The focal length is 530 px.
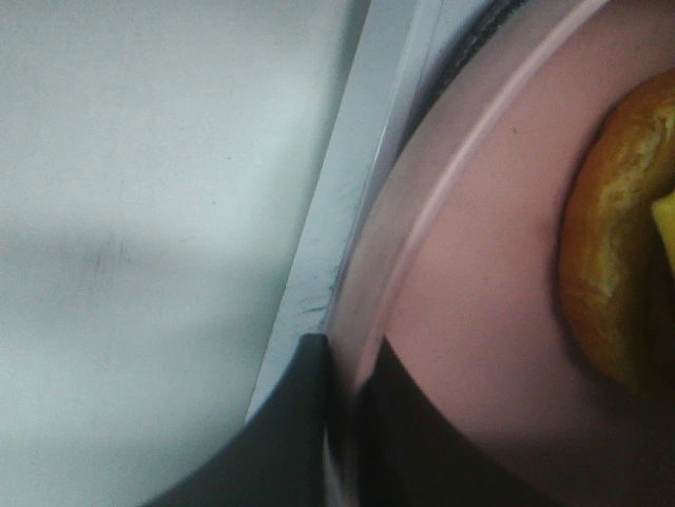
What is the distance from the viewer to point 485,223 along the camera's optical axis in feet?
0.40

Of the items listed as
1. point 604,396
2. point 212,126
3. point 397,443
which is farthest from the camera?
point 212,126

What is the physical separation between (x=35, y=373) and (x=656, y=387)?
0.17 meters

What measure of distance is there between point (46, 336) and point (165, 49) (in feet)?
0.31

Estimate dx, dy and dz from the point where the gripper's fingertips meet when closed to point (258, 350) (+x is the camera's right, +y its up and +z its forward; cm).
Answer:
(-3.0, -1.2, 7.7)

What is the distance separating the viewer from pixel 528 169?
12.3 cm

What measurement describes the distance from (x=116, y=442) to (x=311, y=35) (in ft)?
0.51

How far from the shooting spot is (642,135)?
4.78 inches

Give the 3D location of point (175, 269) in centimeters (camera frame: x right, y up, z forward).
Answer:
(-5.4, -1.2, 17.6)

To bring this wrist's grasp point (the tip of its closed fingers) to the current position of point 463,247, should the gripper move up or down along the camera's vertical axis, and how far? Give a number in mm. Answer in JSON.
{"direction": "up", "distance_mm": 28}

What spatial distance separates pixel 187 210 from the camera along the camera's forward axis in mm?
175

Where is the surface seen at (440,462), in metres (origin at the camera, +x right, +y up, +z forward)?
(0.014, -0.030, 0.070)

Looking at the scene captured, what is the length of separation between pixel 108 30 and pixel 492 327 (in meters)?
0.14

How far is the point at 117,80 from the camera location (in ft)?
0.52

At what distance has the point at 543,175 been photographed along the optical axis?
126 mm

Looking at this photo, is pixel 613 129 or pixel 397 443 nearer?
pixel 397 443

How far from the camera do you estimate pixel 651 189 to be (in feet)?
0.40

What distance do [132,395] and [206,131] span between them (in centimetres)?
9.1

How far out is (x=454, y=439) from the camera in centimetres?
7.6

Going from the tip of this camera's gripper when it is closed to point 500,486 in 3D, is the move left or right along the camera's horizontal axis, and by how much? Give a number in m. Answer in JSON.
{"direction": "right", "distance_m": 0.019}

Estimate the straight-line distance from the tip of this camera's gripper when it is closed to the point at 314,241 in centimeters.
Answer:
5.7

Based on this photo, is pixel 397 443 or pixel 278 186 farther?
pixel 278 186

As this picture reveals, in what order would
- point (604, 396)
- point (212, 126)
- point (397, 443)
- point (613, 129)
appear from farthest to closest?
point (212, 126)
point (604, 396)
point (613, 129)
point (397, 443)

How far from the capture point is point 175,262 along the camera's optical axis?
0.577ft

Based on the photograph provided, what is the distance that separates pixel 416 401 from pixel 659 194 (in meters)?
0.08

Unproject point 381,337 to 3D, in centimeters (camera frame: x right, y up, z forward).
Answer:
(0.7, -1.8, 9.0)

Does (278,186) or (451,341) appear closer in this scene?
(451,341)
